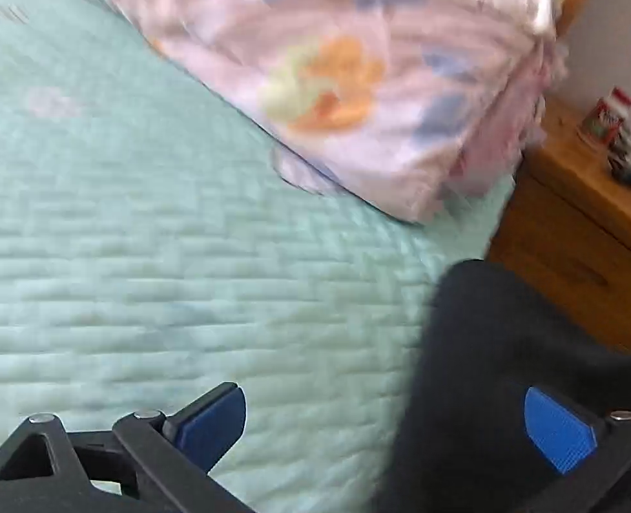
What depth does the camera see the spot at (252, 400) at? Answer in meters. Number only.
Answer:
0.218
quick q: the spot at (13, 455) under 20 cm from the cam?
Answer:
yes
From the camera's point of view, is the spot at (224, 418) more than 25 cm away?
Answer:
no
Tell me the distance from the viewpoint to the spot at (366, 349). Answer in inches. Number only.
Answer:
10.3
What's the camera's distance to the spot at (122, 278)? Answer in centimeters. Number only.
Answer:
23.0
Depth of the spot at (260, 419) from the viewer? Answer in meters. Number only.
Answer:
0.213
